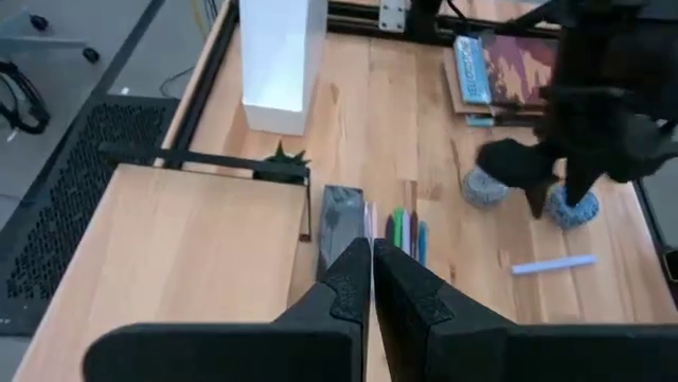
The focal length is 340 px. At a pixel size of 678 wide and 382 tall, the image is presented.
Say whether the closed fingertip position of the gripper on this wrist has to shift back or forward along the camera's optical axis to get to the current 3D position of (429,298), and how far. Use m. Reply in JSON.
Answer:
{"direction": "back", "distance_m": 0.043}

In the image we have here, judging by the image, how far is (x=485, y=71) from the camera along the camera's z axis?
0.618m

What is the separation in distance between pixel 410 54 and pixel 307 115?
0.840 feet

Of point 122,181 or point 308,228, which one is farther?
point 308,228

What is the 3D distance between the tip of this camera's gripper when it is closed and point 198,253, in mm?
248

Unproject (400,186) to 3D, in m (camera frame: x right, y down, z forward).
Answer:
(0.092, -0.013, 0.533)

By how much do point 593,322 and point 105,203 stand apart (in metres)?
0.603

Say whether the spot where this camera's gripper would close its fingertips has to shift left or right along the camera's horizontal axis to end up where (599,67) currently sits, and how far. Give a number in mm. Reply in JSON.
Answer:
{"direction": "right", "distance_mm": 205}

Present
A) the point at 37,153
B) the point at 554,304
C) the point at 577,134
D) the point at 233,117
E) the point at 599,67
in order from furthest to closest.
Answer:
the point at 37,153, the point at 233,117, the point at 554,304, the point at 577,134, the point at 599,67

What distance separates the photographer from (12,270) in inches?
26.72

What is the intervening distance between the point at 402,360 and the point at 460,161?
53.0cm

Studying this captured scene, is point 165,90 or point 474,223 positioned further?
point 165,90

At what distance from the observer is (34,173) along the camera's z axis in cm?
138.0

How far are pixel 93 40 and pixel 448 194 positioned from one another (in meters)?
2.040

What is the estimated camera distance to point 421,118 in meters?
0.602

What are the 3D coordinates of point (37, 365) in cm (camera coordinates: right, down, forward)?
(-23.4, 13.1, 26.2)

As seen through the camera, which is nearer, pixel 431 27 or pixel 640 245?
pixel 640 245

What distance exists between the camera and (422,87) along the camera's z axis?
2.090ft

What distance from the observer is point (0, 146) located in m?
1.423

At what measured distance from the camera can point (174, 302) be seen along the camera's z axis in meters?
0.290

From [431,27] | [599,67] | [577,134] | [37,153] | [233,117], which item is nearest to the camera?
[599,67]

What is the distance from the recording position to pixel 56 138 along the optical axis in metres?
1.457

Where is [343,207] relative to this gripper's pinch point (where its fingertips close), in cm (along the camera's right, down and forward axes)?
(-0.7, 0.0, 39.2)

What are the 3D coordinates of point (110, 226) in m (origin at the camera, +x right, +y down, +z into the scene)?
(-0.215, 0.030, 0.316)

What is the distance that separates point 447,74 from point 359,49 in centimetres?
17.8

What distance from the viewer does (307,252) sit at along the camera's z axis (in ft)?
1.552

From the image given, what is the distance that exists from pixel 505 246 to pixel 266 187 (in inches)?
14.14
